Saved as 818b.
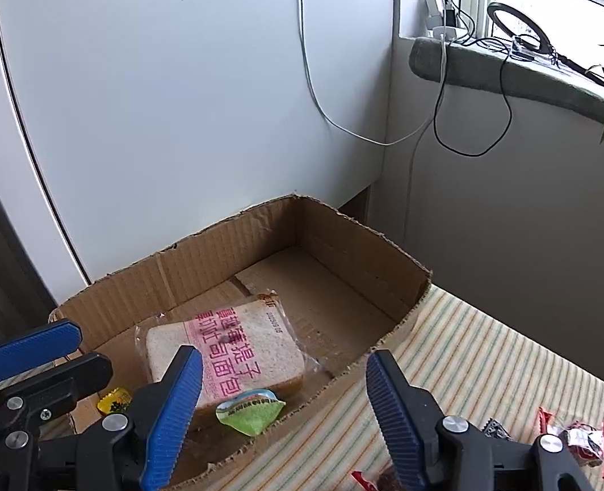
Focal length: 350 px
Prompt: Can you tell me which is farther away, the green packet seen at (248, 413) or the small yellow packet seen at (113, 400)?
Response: Of the pair the green packet seen at (248, 413) and the small yellow packet seen at (113, 400), the one farther out is the small yellow packet.

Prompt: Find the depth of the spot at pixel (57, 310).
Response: From where the picture was taken, the spot at pixel (57, 310) is about 21.9 cm away.

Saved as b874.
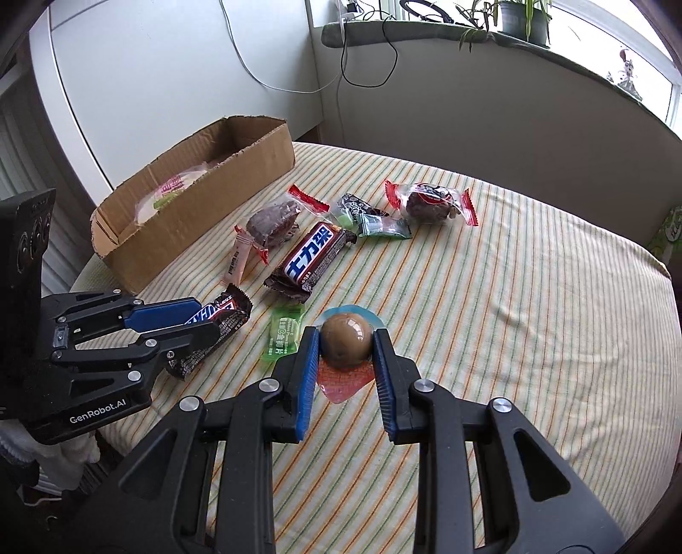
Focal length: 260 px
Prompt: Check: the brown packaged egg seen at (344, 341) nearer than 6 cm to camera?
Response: no

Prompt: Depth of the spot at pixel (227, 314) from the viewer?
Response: The image puts the spot at pixel (227, 314) at a depth of 16.0 cm.

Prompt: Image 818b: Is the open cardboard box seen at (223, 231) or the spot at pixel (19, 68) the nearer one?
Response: Of the open cardboard box seen at (223, 231) and the spot at pixel (19, 68), the camera is closer to the spot at pixel (19, 68).

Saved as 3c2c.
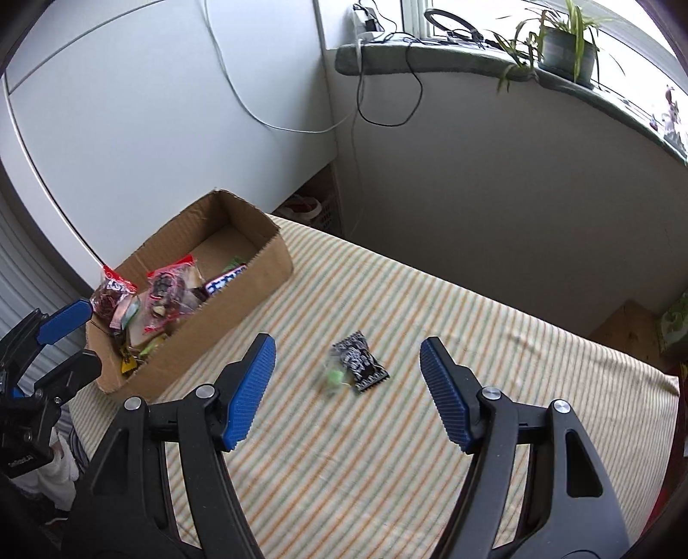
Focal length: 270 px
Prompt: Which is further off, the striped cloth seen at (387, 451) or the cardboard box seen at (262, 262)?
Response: Of the striped cloth seen at (387, 451) and the cardboard box seen at (262, 262), the one farther from the camera is the cardboard box.

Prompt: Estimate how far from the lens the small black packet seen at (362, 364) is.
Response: Relative to the camera, the small black packet seen at (362, 364) sits at a depth of 21.2 cm.

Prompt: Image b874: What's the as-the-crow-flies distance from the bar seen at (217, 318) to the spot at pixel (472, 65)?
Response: The straight-line distance between the bar seen at (217, 318) and the spot at pixel (472, 65) is 65.7 cm.

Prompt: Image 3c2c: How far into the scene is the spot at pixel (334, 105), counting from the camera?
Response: From the look of it, the spot at pixel (334, 105) is 57.5 cm from the camera.

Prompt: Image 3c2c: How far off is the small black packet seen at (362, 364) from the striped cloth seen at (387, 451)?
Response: Measured point to point, the striped cloth seen at (387, 451) and the small black packet seen at (362, 364) are 7.7 cm apart.

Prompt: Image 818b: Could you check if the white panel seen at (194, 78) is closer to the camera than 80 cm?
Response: yes

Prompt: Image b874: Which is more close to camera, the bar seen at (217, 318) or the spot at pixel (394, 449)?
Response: Between the bar seen at (217, 318) and the spot at pixel (394, 449), the one more in the foreground is the spot at pixel (394, 449).

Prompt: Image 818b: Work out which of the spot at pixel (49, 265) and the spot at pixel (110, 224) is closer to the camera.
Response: Looking at the spot at pixel (49, 265) and the spot at pixel (110, 224), the camera sits closer to the spot at pixel (49, 265).

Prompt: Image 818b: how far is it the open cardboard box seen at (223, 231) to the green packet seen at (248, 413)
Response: Straight-line distance, the open cardboard box seen at (223, 231) to the green packet seen at (248, 413): 17.6 cm.

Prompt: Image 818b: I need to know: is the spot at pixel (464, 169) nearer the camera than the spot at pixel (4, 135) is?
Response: no

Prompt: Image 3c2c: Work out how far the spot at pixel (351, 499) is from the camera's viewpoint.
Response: The z-distance from the camera to the spot at pixel (351, 499) is 14.8 cm.

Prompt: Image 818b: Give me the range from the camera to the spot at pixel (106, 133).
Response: Along the camera's viewing axis, the spot at pixel (106, 133) is 26.1 cm out.

